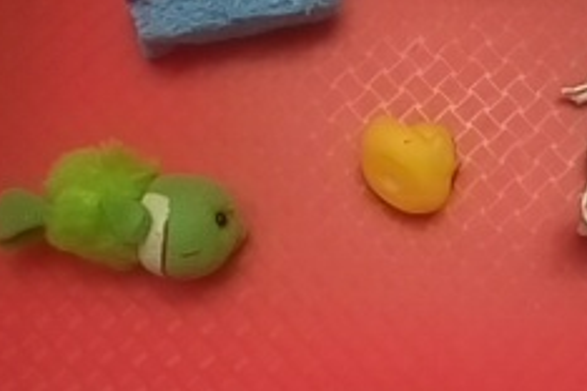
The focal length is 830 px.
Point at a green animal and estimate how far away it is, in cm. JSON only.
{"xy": [106, 206], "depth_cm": 24.9}
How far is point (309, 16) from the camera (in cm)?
27.0
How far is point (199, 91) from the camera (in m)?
0.289
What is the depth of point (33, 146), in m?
0.289
